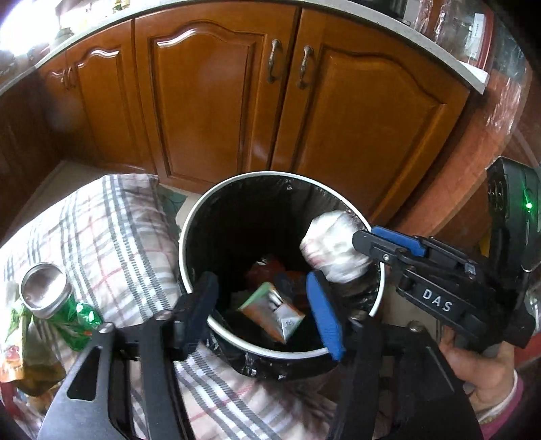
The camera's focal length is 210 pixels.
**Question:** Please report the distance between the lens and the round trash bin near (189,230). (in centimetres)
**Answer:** 17.9 centimetres

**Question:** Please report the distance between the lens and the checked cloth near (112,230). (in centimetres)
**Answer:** 18.7 centimetres

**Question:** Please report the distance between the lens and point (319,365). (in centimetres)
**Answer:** 14.1 centimetres

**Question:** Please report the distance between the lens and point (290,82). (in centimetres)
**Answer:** 40.6 centimetres

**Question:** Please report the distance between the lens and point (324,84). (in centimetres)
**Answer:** 39.0 centimetres

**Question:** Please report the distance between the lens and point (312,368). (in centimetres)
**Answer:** 13.9 centimetres

